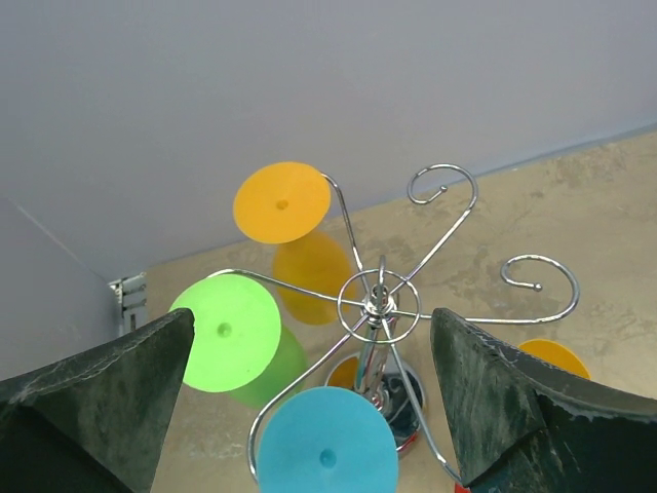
Based on this photo, what's the distance between pixel <384, 100> and pixel <547, 338>, in inches?
16.4 inches
Relative to the camera, is pixel <332, 96> farther off than pixel <528, 117>? Write 1 for yes and 0 for no.
0
Tell me how much more distant pixel <362, 147> is than pixel <93, 46>. [inches]
8.8 inches
Pixel <547, 338> — depth, in inches?
22.6 inches
Looking at this photo, what's the depth of pixel <384, 100>, in inches?
22.4 inches
Camera-to-pixel <334, 127> range, in inches?
22.9 inches
